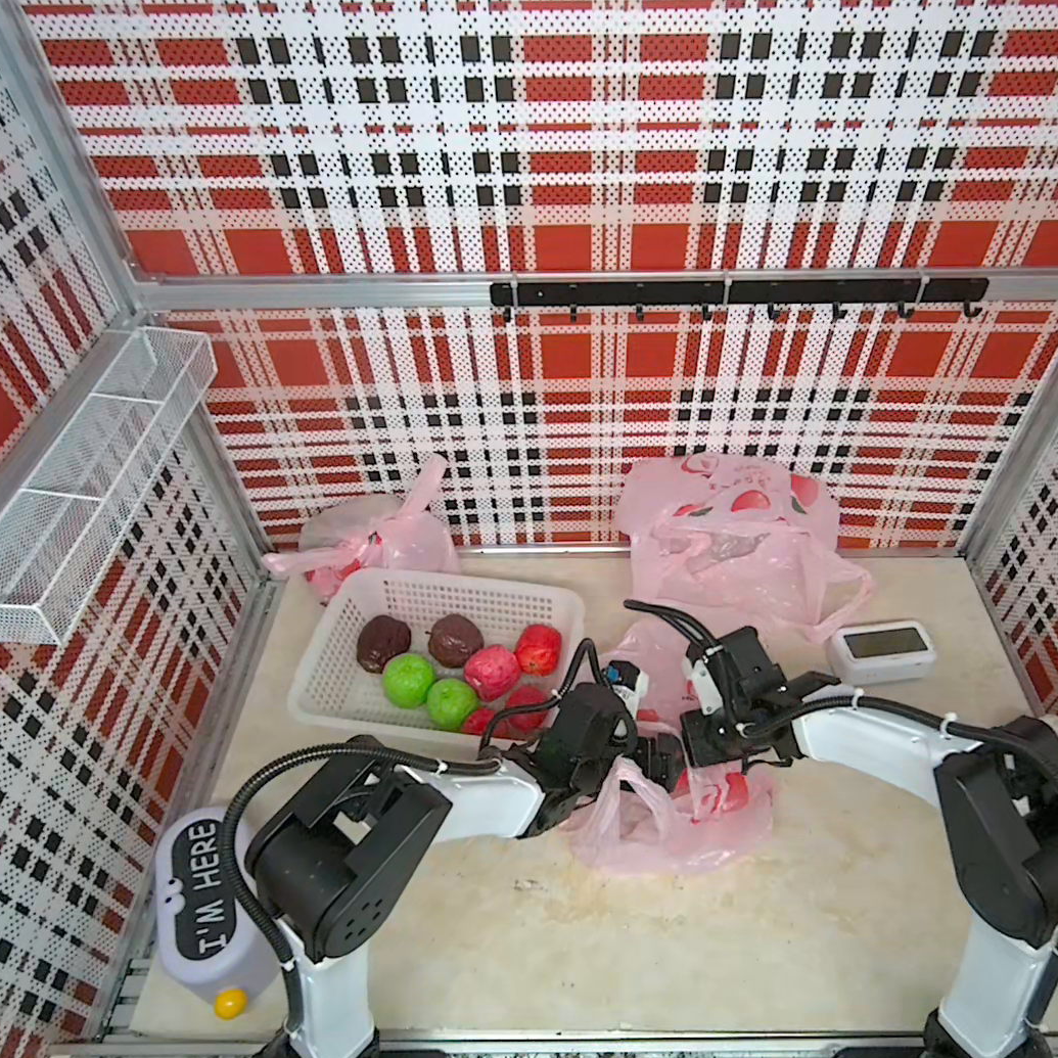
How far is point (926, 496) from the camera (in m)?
1.203
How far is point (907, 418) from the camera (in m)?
1.093
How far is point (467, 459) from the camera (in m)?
1.147
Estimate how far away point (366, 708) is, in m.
1.035
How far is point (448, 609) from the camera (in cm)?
109.1
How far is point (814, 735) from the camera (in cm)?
66.7
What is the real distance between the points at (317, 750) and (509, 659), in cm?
53.4
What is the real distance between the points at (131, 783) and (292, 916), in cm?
56.7
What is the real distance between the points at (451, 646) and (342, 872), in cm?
55.3
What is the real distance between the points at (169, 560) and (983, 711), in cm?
114.4
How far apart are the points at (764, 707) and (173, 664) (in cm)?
79.7
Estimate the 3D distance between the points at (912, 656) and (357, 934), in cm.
83.3
